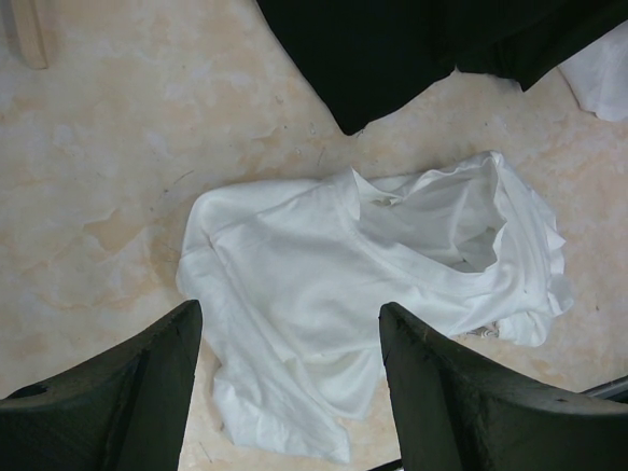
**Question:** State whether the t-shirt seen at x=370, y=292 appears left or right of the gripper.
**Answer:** Right

